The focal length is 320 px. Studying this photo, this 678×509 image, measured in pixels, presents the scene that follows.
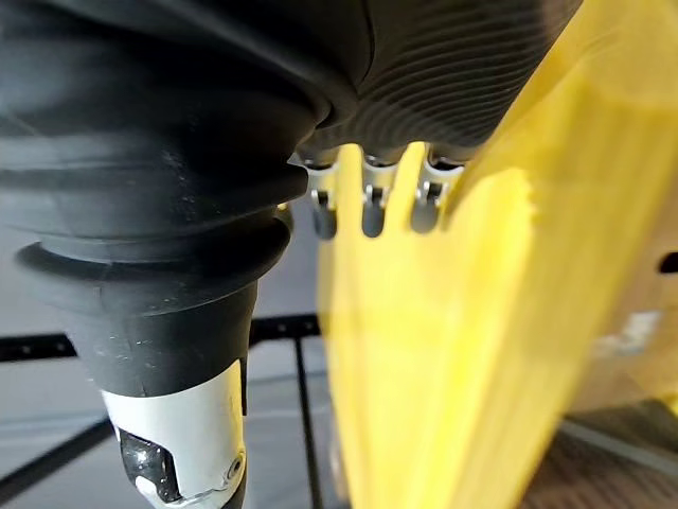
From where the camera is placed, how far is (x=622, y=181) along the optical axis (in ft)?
0.41

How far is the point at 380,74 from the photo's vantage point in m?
0.06

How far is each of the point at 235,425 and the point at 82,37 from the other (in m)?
0.08

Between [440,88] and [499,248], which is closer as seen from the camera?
[440,88]

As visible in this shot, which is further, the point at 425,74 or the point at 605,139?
the point at 605,139

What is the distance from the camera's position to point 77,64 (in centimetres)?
3.5

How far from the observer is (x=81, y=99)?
0.123ft

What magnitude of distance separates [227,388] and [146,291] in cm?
3.4

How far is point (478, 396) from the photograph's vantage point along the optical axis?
5.92 inches

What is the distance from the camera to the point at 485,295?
0.414ft

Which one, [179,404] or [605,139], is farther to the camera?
[605,139]

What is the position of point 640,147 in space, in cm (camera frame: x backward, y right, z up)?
(-12.2, 12.0, 4.7)

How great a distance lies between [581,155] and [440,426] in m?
0.14

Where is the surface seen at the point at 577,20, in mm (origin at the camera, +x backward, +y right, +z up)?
(-84, 66, 66)

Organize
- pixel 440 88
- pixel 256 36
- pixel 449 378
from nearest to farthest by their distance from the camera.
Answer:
1. pixel 256 36
2. pixel 440 88
3. pixel 449 378

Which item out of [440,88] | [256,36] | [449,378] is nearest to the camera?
[256,36]

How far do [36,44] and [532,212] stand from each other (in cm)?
12.6

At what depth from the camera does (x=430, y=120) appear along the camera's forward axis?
0.07 meters

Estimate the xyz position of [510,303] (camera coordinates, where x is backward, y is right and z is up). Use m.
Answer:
(-0.127, 0.071, -0.014)

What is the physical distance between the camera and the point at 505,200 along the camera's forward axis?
0.11 metres

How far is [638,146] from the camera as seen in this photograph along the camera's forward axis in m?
0.12

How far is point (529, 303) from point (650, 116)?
82mm

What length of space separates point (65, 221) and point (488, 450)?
21.5cm
